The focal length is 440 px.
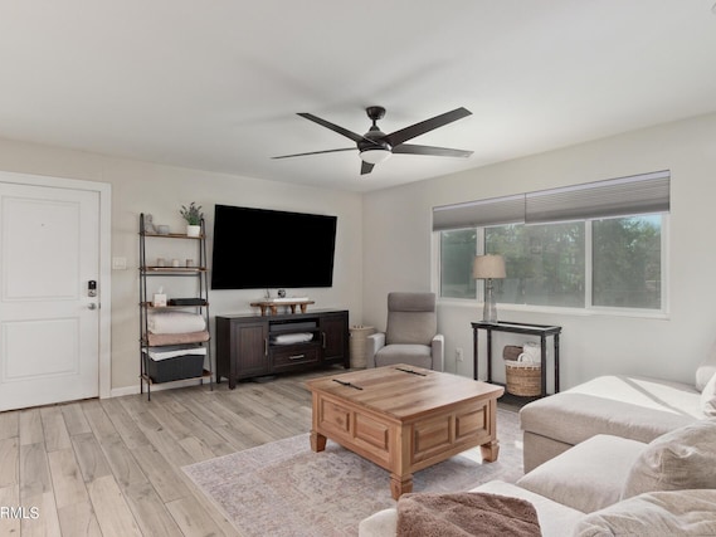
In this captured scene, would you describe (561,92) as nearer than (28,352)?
Yes

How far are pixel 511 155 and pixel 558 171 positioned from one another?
463mm

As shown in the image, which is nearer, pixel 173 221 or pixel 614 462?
pixel 614 462

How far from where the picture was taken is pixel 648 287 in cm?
363

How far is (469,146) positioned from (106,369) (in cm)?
409

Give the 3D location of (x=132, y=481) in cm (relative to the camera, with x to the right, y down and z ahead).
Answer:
(-132, 125, 254)

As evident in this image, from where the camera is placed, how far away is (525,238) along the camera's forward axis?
453 cm

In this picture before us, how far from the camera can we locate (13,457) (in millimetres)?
2863

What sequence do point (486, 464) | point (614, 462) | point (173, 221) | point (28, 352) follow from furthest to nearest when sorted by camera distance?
1. point (173, 221)
2. point (28, 352)
3. point (486, 464)
4. point (614, 462)

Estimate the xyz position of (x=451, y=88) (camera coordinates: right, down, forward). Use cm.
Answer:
(59, -114, 277)

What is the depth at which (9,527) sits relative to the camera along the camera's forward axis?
2073mm

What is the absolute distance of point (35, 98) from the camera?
9.54ft

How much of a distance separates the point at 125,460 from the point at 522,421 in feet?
8.30

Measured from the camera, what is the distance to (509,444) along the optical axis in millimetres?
3127

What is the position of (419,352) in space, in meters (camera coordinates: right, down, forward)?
(0.63, 0.86, 4.44)

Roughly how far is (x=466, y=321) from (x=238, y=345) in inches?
98.9

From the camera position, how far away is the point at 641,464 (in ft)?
3.64

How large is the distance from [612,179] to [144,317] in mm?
4618

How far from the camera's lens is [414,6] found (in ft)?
6.36

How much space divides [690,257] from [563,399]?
5.46 ft

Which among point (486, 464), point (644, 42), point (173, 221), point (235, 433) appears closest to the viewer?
point (644, 42)

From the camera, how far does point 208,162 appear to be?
4531mm

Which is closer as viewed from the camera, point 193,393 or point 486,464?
point 486,464
